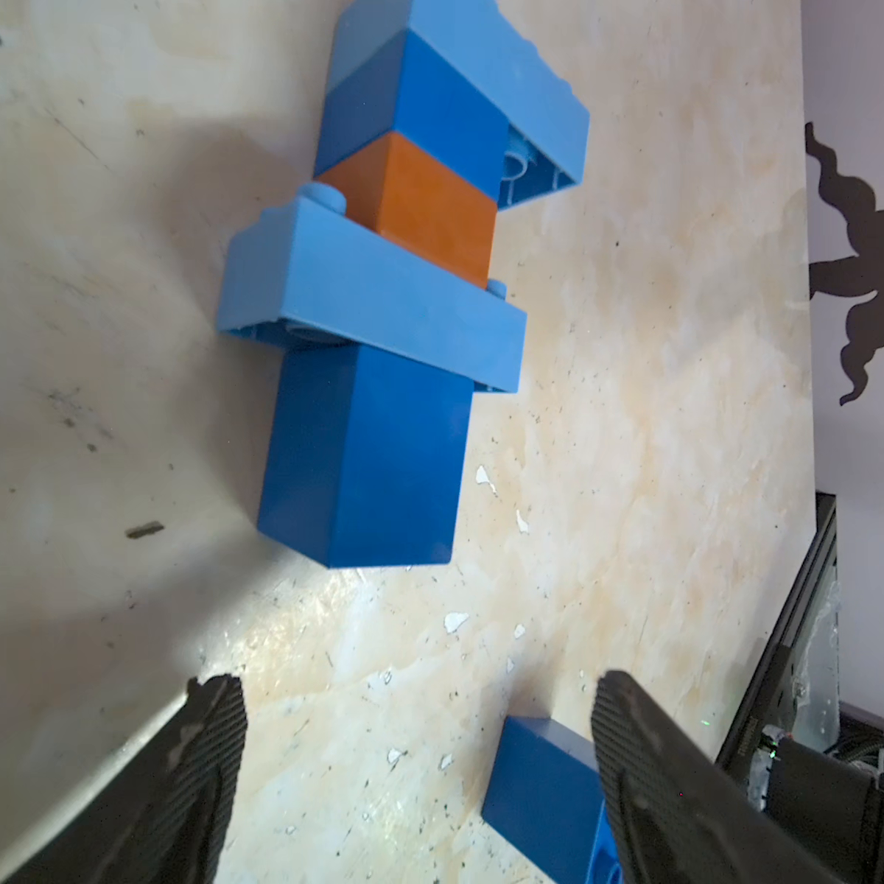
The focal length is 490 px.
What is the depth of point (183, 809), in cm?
7.5
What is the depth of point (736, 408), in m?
0.324
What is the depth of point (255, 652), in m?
0.112
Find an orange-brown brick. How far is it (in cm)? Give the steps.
Position in the image: (409, 197)
Edge pixels: (345, 159), (491, 242)
Size in pixels = √((491 − 345)² + (242 − 159)²) = 168 px
True size ≈ 3.5 cm
Distance from the camera = focal length × true size ÷ size in pixels = 490 × 3.5 ÷ 168 = 10.2 cm
